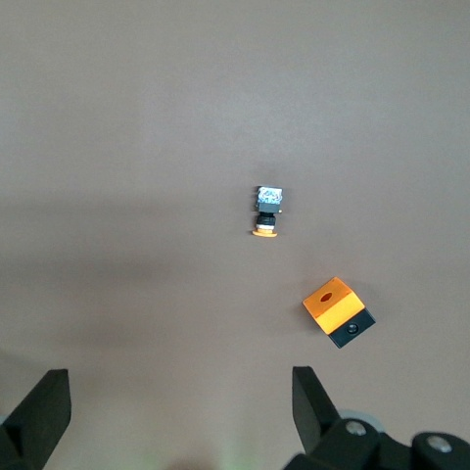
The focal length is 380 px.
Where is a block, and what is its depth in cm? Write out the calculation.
Pixel: (335, 305)
Opposite edges: (321, 288), (357, 335)
Span in pixels = √((357 - 321)² + (335 - 288)²) = 59 px
Real span ≈ 9.1 cm
Distance from the camera = focal length × real span / span in pixels = 380 × 9.1 / 59 = 58.6 cm
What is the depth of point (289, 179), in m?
0.602
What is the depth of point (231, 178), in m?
0.600
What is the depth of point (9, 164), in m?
0.588
